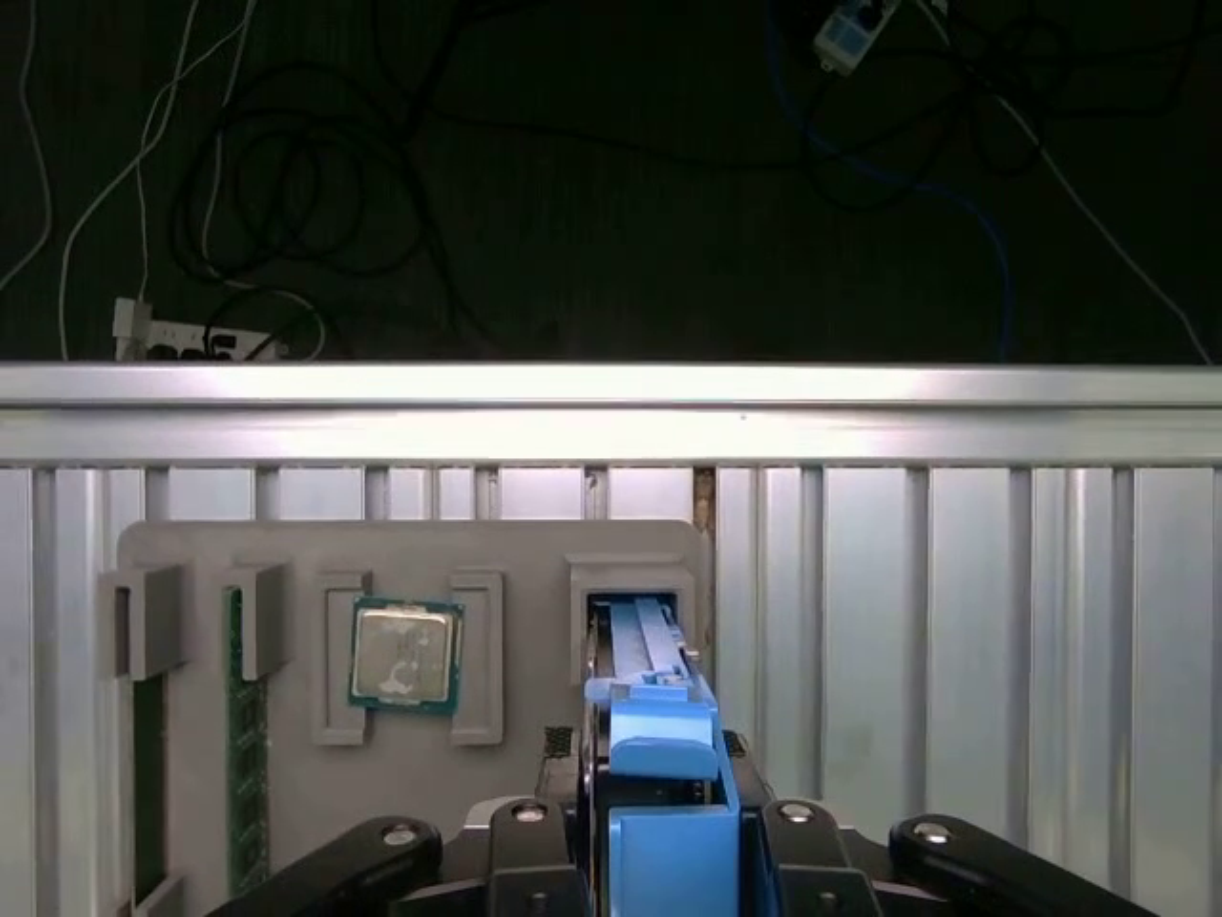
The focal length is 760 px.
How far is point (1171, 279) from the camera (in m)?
1.12
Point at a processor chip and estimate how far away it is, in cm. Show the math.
Position in the image: (405, 640)
Edge pixels: (401, 708), (409, 603)
Apparent size = √((409 − 401)² + (708 − 603)²) = 105 px
Actual size ≈ 3.6 cm
Distance from the camera = focal length × actual size ÷ apparent size = 760 × 3.6 ÷ 105 = 26.1 cm
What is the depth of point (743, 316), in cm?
109.9
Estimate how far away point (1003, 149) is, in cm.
110.7
